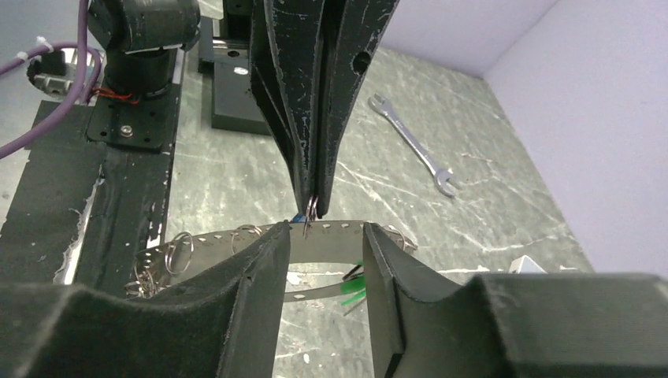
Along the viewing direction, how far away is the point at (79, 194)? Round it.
32 cm
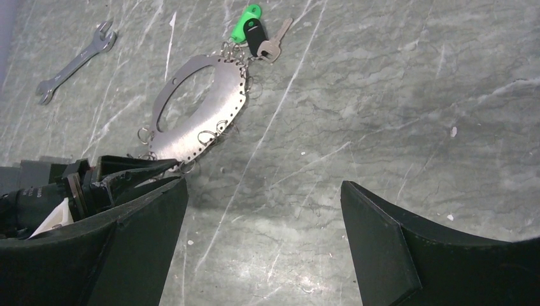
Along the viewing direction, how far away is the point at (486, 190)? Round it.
21 cm
